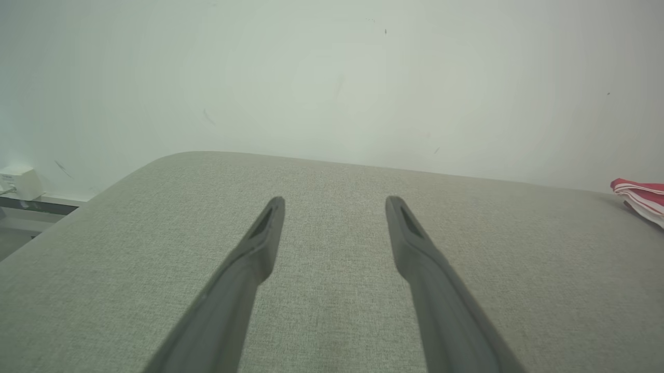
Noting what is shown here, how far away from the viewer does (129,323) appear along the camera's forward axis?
0.185 m

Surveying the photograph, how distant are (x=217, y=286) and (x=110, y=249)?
266 mm

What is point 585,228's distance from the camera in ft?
1.156

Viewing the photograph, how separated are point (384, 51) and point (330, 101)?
0.160 metres

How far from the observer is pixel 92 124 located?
630 mm

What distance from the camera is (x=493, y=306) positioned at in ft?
0.736

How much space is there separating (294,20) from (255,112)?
8.59 inches

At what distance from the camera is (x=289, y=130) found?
2.074 feet

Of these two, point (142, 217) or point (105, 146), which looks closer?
point (142, 217)

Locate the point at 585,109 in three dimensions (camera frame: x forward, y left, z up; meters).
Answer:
(0.589, -0.622, 0.216)

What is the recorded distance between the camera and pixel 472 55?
1.786 ft

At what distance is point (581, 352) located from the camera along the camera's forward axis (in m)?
0.196

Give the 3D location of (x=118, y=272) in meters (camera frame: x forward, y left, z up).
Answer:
(0.223, 0.197, -0.069)

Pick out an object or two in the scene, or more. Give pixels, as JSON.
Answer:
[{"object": "small white box", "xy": [21, 182]}]

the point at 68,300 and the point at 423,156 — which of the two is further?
the point at 423,156

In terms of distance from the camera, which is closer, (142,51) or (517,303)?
(517,303)

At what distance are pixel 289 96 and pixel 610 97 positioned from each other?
2.567 feet

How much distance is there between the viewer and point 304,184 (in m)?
0.383
